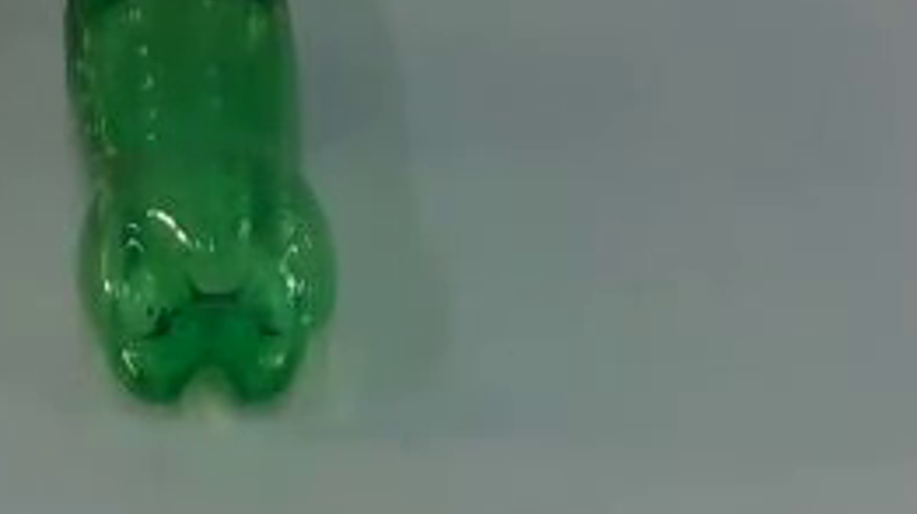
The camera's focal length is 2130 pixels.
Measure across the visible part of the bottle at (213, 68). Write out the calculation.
Actual size ≈ 5.6 cm
Edge pixels: (71, 78), (291, 63)
Size in the image = √((291 − 71)² + (78 − 63)²) = 221 px
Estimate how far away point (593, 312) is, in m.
0.528
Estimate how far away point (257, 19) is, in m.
0.523
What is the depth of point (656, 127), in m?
0.573
